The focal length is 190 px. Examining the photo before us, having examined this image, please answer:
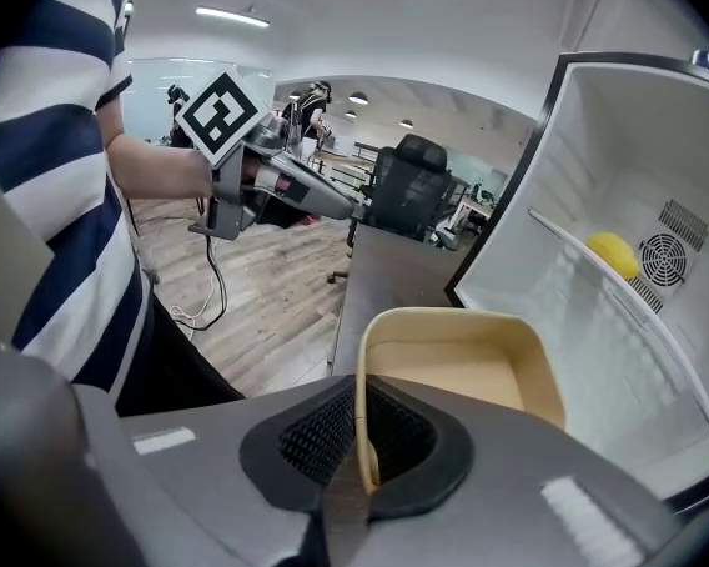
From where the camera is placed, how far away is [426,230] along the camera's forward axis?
1308 mm

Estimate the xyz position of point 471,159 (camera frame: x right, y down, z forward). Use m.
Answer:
(2.703, -2.895, 3.440)

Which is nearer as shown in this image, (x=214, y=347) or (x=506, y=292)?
(x=506, y=292)

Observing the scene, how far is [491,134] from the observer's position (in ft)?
10.05

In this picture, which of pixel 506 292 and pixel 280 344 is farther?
pixel 280 344

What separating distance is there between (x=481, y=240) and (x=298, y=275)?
58.96 inches

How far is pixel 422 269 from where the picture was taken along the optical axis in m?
0.45

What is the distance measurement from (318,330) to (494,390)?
46.72 inches

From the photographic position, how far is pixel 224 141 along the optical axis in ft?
0.39

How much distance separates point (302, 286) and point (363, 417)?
4.855 feet

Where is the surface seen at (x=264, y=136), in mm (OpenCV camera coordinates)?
(-86, -136, 140)

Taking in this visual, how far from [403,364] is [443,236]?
1.22 metres

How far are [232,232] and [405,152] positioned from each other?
1.24 m

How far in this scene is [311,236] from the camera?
2.15 meters

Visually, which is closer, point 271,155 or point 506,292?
point 271,155

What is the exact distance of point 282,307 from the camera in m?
1.30

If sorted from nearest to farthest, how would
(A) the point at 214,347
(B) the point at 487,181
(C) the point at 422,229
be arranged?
(A) the point at 214,347, (C) the point at 422,229, (B) the point at 487,181

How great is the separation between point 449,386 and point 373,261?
32.0cm

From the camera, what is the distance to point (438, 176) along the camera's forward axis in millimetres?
1099

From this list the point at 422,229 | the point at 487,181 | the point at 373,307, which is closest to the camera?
the point at 373,307

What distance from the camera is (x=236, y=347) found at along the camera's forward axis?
0.99 m

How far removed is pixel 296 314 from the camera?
1.29 meters

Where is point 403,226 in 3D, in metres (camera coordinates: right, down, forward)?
(0.358, -0.414, 1.307)
